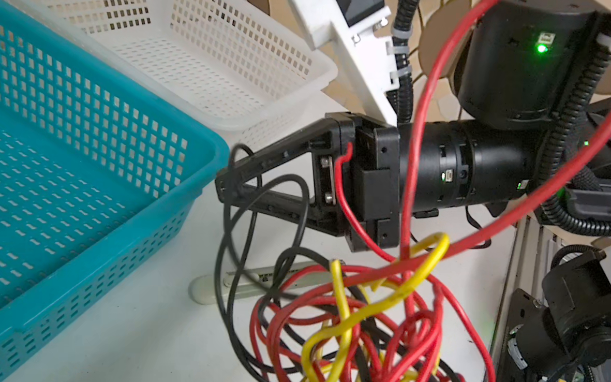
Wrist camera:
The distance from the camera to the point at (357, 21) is 19cm.
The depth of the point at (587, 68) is 16cm.
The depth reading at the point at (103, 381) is 29cm.
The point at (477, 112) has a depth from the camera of 20cm.
